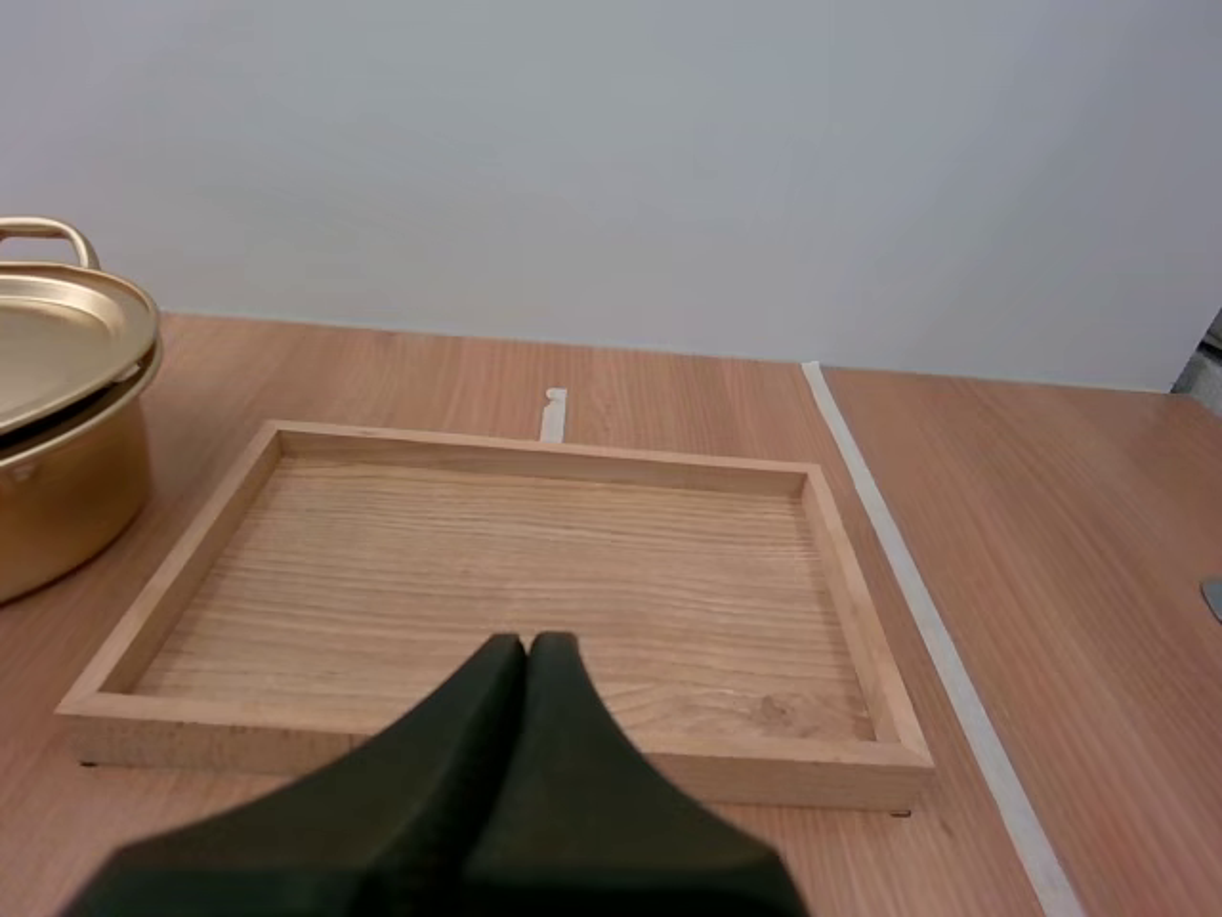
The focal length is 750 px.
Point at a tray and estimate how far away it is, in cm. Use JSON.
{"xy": [354, 558], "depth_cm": 29.5}
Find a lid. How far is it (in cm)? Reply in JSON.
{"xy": [79, 325], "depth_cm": 30.2}
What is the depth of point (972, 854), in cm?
22.6
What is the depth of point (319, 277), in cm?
45.3
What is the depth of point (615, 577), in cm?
30.2
